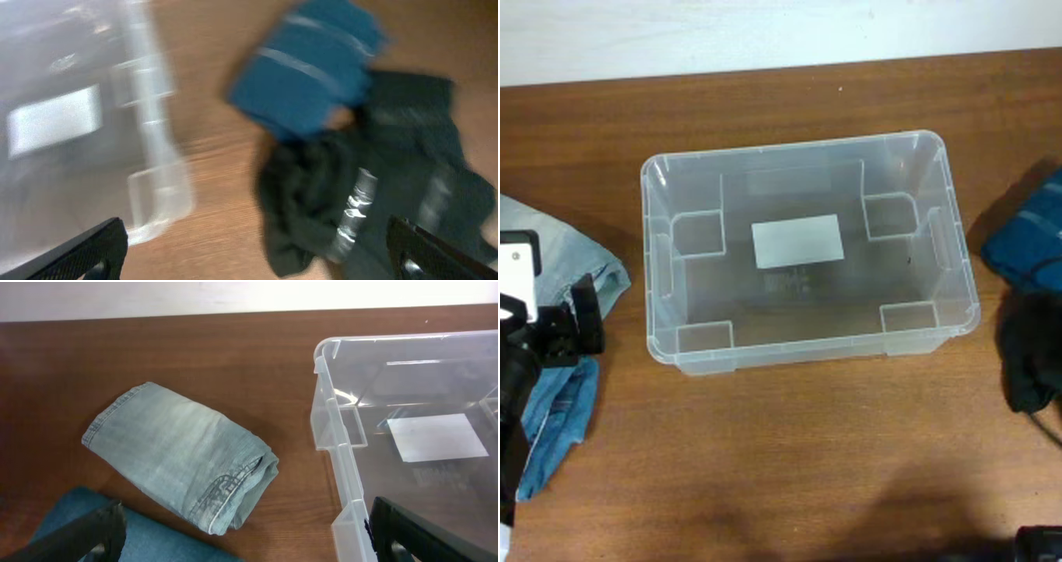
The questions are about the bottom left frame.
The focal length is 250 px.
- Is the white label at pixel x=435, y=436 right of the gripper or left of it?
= right
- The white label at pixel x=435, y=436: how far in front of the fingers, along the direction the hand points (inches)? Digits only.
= 10.2
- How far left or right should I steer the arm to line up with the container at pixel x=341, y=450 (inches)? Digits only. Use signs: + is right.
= 3.3
